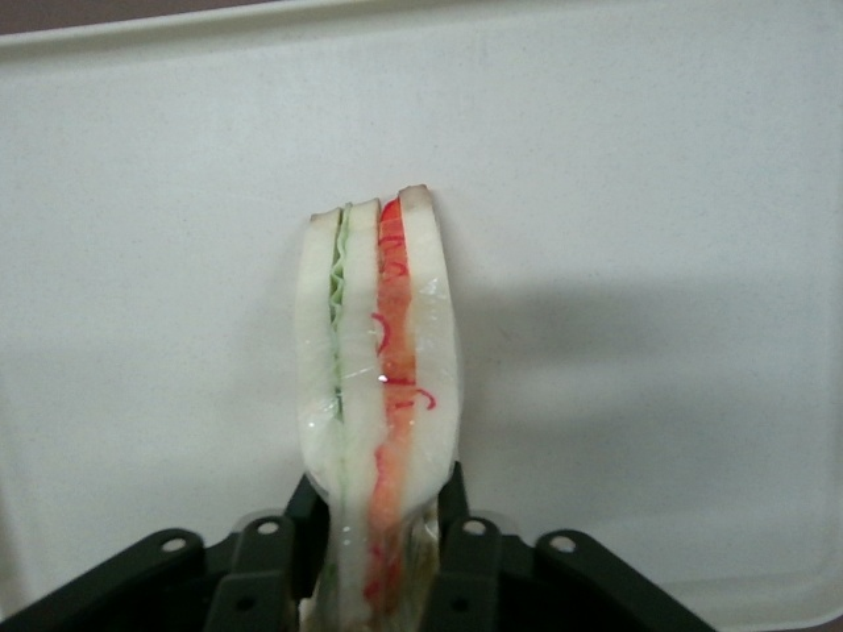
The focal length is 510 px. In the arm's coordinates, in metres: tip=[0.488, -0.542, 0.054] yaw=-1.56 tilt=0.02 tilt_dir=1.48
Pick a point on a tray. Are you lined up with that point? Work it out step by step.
Tray: at (657, 263)
Where the gripper would land: (387, 486)
Gap right in the picture ≈ 0.103 m
Gap up in the picture ≈ 0.067 m
Picture right, in the arm's axes = (cos(yaw), sin(yaw)) = (cos(-1.56), sin(-1.56)) = (0.011, -1.000)
Picture up, in the arm's axes = (-sin(yaw), cos(yaw)) = (1.000, 0.011)
Move = gap right × picture right + gap up × picture up = 0.103 × (0.011, -1.000) + 0.067 × (1.000, 0.011) = (0.068, -0.102) m
New position = tip + move = (0.488, -0.542) + (0.068, -0.102) = (0.556, -0.644) m
Length of the move = √(0.068² + (-0.102)²) = 0.123 m
Lined up (within 0.02 m)? 0.123 ≥ 0.02, so no
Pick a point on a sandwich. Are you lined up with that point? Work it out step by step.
Sandwich: at (376, 395)
Where the gripper would land: (387, 486)
Gap right in the picture ≈ -0.001 m
Gap up in the picture ≈ 0.036 m
Picture right, in the arm's axes = (cos(yaw), sin(yaw)) = (cos(-1.56), sin(-1.56)) = (0.011, -1.000)
Picture up, in the arm's axes = (-sin(yaw), cos(yaw)) = (1.000, 0.011)
Move = gap right × picture right + gap up × picture up = -0.001 × (0.011, -1.000) + 0.036 × (1.000, 0.011) = (0.036, 0.001) m
New position = tip + move = (0.488, -0.542) + (0.036, 0.001) = (0.524, -0.541) m
Length of the move = √(0.036² + 0.001²) = 0.036 m
Lined up (within 0.02 m)? 0.036 ≥ 0.02, so no
